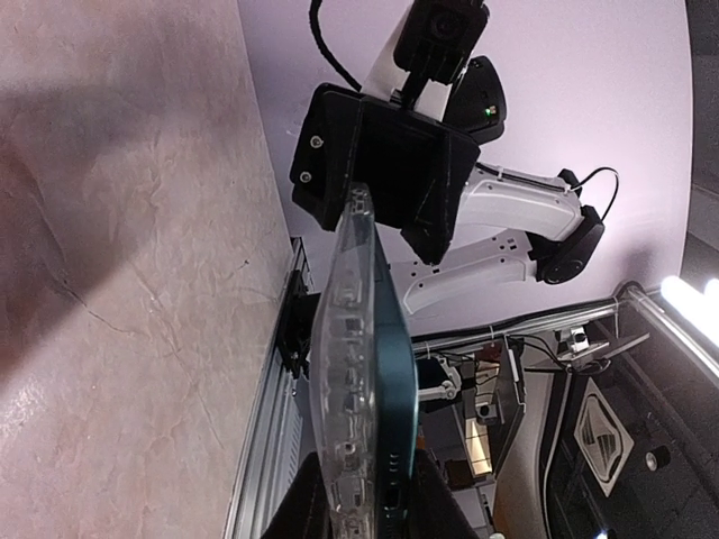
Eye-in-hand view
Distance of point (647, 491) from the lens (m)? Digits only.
2.40
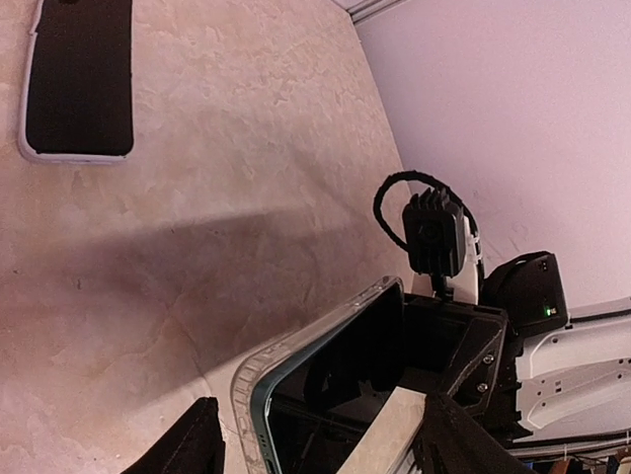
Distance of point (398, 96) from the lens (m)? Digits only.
0.67
